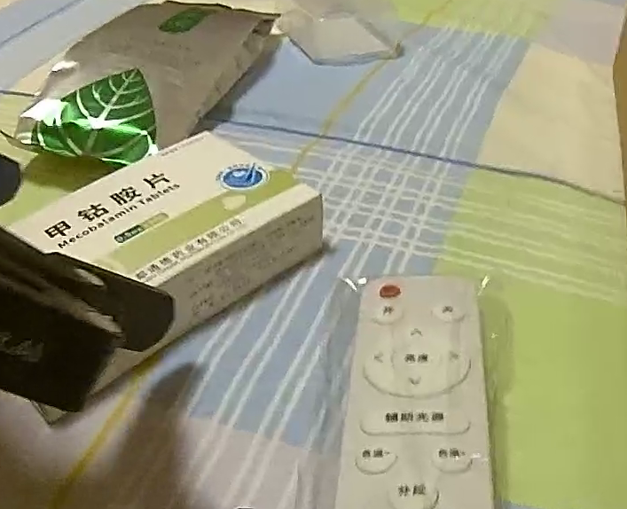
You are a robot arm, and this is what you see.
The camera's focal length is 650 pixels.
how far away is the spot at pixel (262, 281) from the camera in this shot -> 23.6 cm
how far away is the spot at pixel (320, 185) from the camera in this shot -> 28.9 cm
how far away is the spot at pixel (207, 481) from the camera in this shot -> 17.5 cm
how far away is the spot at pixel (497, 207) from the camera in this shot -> 27.8 cm
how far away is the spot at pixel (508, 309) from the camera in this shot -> 22.8 cm
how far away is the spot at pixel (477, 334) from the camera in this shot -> 19.7 cm
